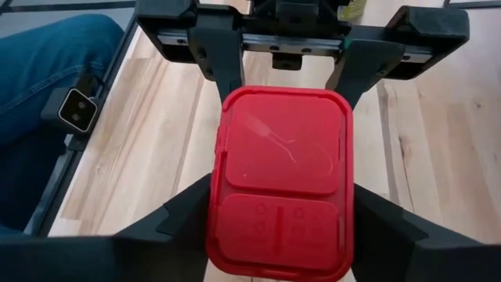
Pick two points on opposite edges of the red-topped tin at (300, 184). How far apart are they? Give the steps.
Physical span ≈ 4.7 cm
Edge pixels: (212, 180), (352, 187)
Span in the image = √((352 - 212)² + (187 - 180)²) = 140 px
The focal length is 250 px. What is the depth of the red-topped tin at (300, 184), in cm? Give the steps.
Distance from the camera = focal length · physical span / span in the image = 250 · 4.7 / 140 = 8.4 cm
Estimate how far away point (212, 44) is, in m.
0.14
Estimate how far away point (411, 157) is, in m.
0.26
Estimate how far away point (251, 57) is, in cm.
35.5
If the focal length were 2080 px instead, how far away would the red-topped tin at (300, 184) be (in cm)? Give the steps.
Distance from the camera = focal length · physical span / span in the image = 2080 · 4.7 / 140 = 69.8 cm
